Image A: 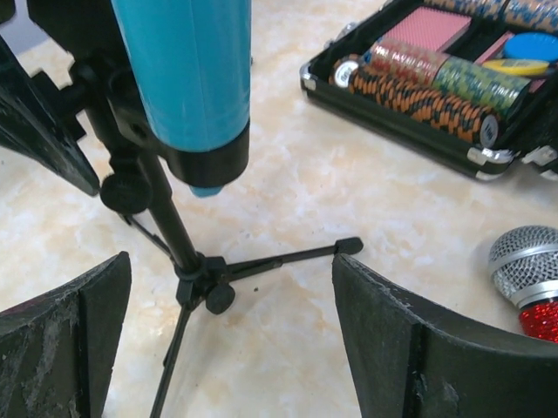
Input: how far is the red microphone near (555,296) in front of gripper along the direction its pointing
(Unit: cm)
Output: 1.6 cm
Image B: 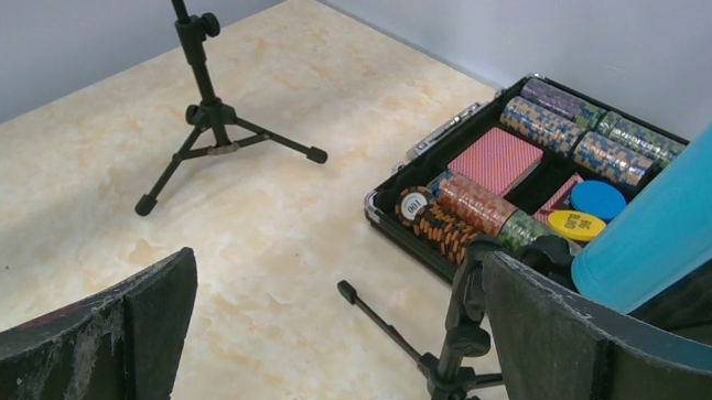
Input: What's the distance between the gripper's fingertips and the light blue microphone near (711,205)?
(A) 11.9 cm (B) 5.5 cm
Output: (A) 11.9 cm
